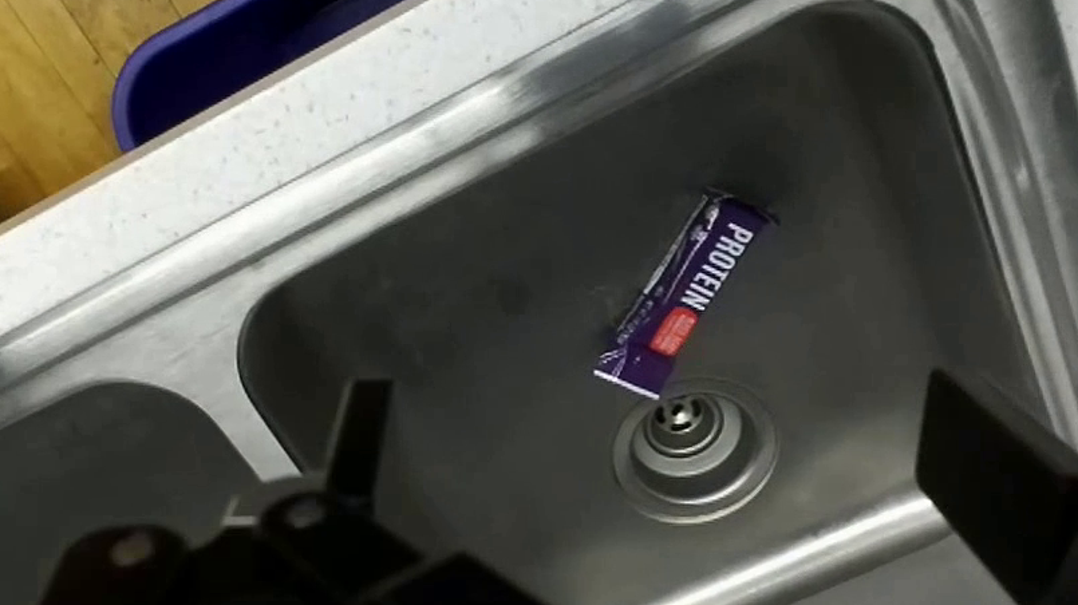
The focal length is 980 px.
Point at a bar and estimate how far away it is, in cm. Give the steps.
Location: (691, 292)
Edge pixels: (621, 385), (741, 201)
Size in pixels = √((741 − 621)² + (385 − 201)²) = 220 px
True size ≈ 13.5 cm
Depth = focal length × true size / size in pixels = 980 × 13.5 / 220 = 60.1 cm
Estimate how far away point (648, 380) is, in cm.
61.6
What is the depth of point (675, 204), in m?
0.587
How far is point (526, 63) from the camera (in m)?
0.417
